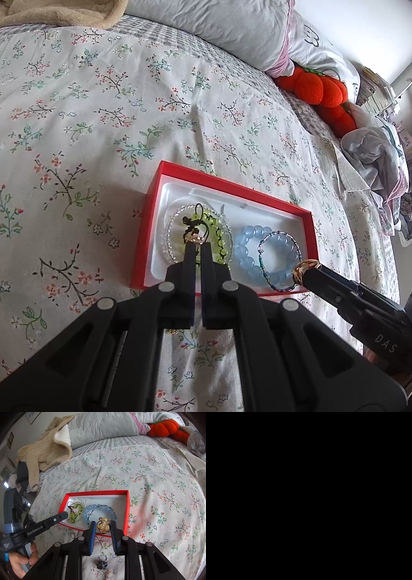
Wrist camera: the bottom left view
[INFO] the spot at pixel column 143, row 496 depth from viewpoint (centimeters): 19
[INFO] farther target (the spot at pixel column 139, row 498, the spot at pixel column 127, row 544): spot at pixel column 139, row 498
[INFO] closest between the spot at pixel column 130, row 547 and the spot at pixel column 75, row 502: spot at pixel column 130, row 547
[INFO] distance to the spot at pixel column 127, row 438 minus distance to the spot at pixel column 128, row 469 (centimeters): 13
